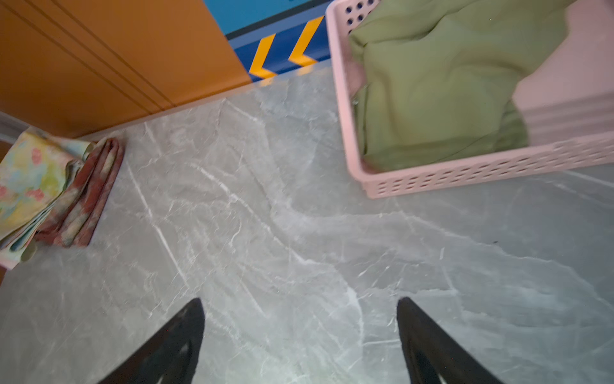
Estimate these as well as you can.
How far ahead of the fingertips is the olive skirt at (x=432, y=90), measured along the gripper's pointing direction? Roughly 7.7 in.
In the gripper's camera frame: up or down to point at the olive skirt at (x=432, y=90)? Up, in the image.
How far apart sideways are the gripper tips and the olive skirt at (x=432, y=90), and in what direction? 5.9 in to the right, roughly.
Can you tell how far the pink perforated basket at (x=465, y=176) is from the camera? About 8.6 in.
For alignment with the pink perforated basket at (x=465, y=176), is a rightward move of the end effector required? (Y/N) Y
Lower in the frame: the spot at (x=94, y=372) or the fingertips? The spot at (x=94, y=372) is lower in the frame.
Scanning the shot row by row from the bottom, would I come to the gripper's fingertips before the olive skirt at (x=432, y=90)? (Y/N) Y.
